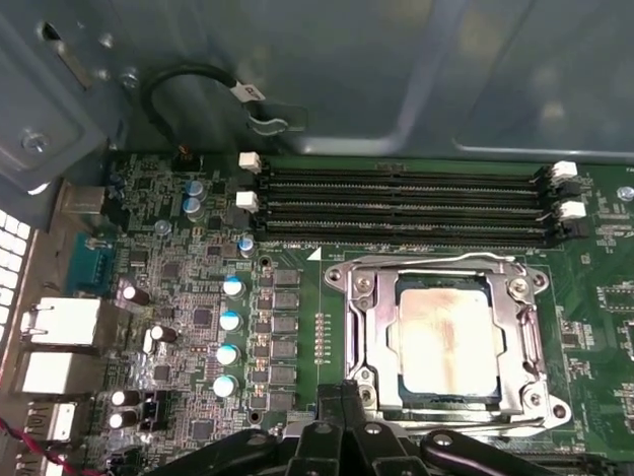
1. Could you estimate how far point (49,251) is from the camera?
158 millimeters
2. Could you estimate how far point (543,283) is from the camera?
184 millimeters
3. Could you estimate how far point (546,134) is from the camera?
188 millimeters
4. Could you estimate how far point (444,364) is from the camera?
164 millimeters
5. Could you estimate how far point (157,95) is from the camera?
161 millimeters
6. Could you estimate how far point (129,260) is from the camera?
184 millimeters
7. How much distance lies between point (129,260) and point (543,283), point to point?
191 millimeters
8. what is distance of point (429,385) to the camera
161 millimeters
